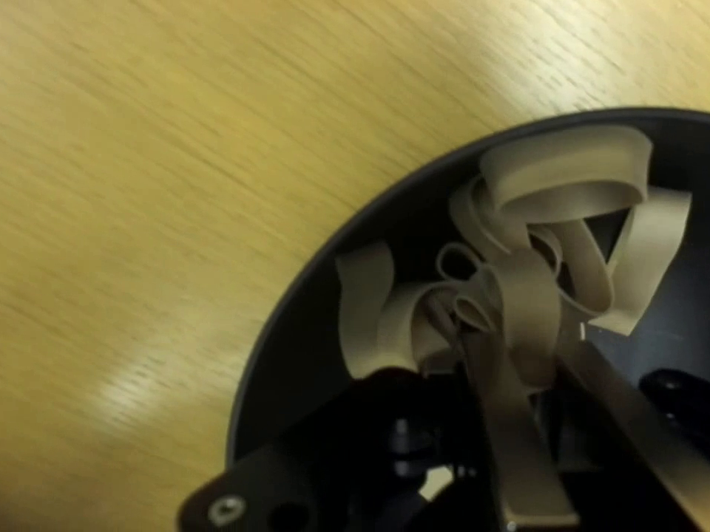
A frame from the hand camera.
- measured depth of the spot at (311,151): 16.7 centimeters
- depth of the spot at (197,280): 18.1 centimeters
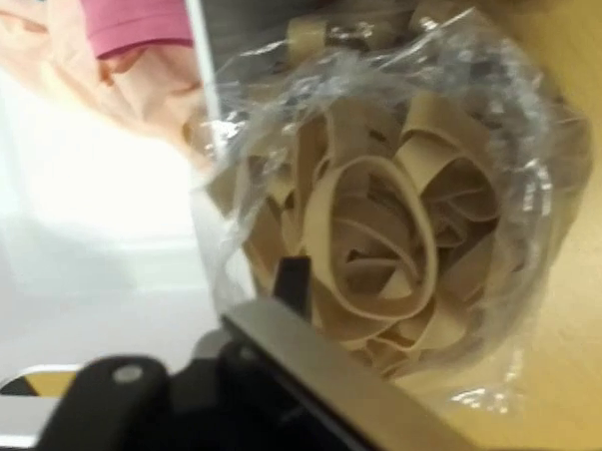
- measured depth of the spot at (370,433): 9.0 centimeters
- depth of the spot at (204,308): 47.2 centimeters
